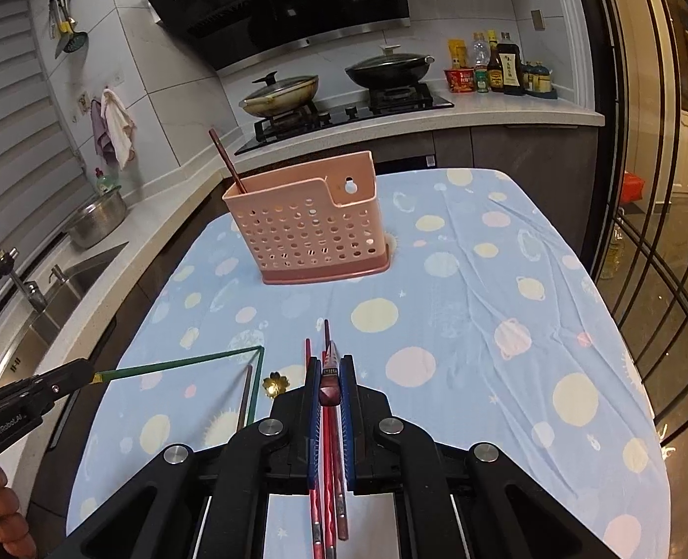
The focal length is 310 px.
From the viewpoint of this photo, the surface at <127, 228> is 745 millimetres away.
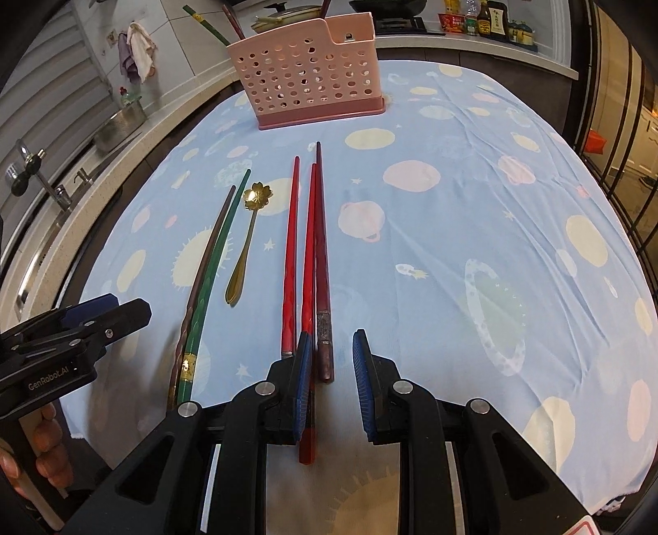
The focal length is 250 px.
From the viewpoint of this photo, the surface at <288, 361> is 96 millimetres away.
